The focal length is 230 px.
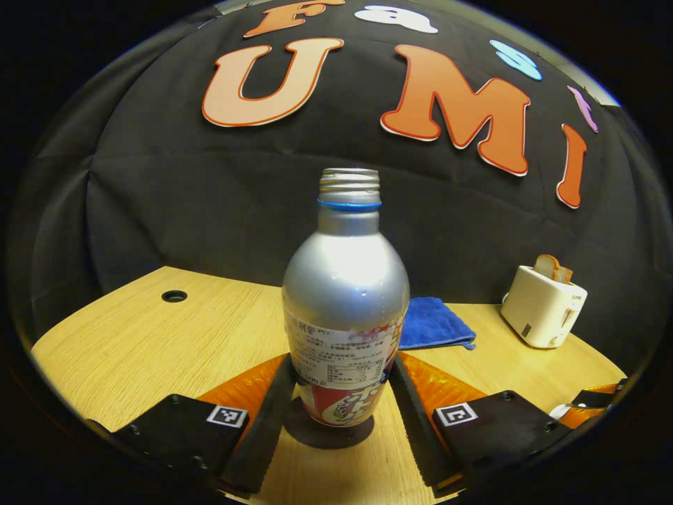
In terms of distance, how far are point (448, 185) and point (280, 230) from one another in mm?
331

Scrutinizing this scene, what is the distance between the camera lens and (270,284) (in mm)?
439

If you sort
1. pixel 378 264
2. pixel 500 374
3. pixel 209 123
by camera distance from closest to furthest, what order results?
pixel 378 264 < pixel 500 374 < pixel 209 123

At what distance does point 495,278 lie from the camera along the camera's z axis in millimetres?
460

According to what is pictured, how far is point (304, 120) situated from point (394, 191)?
8.39 inches

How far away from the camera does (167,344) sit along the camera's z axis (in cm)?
20.7

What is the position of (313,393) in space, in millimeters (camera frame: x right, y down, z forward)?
(-13, 90, 103)

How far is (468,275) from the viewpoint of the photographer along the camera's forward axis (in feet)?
1.49

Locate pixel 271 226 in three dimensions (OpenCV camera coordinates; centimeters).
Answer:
(-11.7, -5.4, 39.1)

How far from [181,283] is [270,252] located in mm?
207

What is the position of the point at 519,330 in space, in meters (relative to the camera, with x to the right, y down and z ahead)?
(0.398, 0.189, 0.337)

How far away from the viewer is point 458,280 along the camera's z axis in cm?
45.7

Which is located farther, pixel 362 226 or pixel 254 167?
pixel 254 167

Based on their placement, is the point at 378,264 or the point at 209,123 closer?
the point at 378,264

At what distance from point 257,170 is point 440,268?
1.383ft

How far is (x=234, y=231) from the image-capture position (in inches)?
15.38

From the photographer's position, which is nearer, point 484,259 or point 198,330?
point 198,330

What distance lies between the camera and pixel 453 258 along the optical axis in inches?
17.08

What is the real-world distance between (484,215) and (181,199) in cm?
63.0

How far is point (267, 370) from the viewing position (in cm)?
10.6

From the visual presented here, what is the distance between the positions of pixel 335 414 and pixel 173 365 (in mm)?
206

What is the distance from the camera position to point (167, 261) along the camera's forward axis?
407 millimetres

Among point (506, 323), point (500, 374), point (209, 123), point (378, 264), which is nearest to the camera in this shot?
point (378, 264)
